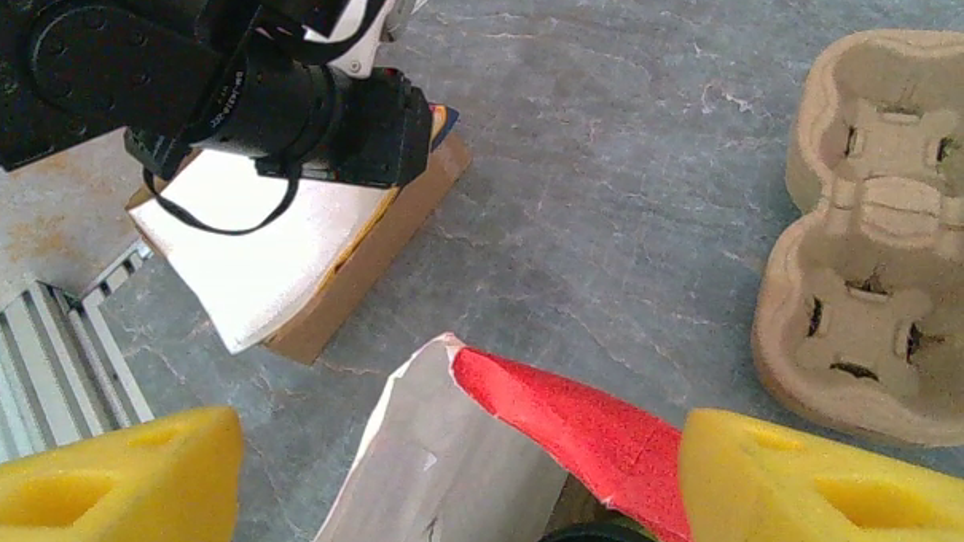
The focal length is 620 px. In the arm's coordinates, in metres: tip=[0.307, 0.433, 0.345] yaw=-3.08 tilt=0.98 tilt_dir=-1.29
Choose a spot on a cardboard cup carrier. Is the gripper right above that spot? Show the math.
Cardboard cup carrier: at (869, 289)
Going straight down, the gripper lands at: (556, 480)
Gap right in the image ≈ 0.145 m
Gap up in the image ≈ 0.106 m
Image right, in the arm's axes = (cos(yaw), sin(yaw)) = (cos(-3.08), sin(-3.08)) = (-0.998, -0.062)
Image up, in the arm's axes = (-sin(yaw), cos(yaw)) = (0.062, -0.998)
Move = gap right × image right + gap up × image up = 0.145 × (-0.998, -0.062) + 0.106 × (0.062, -0.998) = (-0.138, -0.115) m
New position = tip + move = (0.307, 0.433) + (-0.138, -0.115) = (0.169, 0.318) m
Length of the move = √((-0.138)² + (-0.115)²) = 0.180 m
Lined up (within 0.02 m)? 0.180 ≥ 0.02, so no
